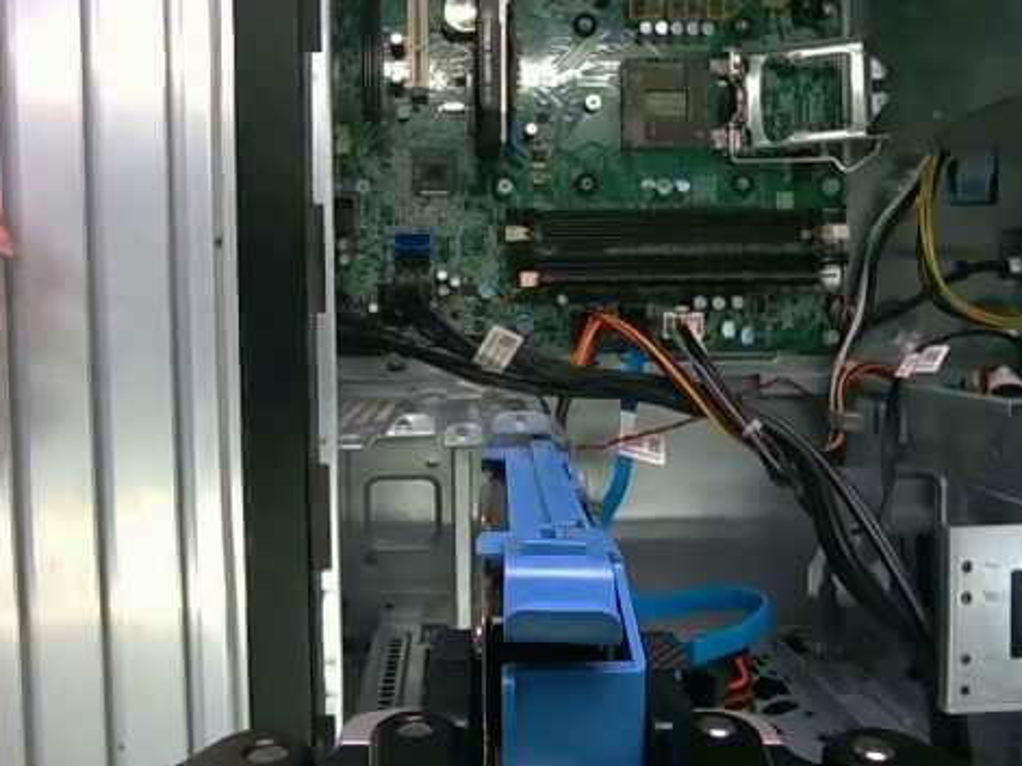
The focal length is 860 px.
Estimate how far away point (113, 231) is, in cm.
41.8
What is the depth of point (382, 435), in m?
0.271
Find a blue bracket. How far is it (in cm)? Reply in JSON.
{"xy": [573, 704], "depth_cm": 12.5}
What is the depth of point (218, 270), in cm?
42.0
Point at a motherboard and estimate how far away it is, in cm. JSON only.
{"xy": [593, 111], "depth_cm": 40.6}
